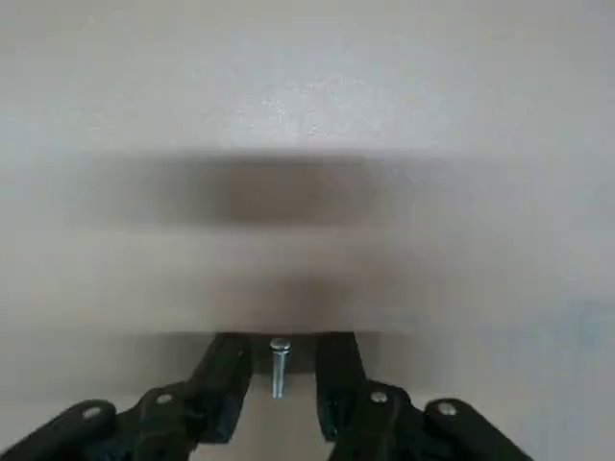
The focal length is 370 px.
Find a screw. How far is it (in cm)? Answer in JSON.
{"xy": [281, 345], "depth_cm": 15.7}
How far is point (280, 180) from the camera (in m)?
0.147
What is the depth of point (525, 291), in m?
0.161
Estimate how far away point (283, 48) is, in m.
0.138
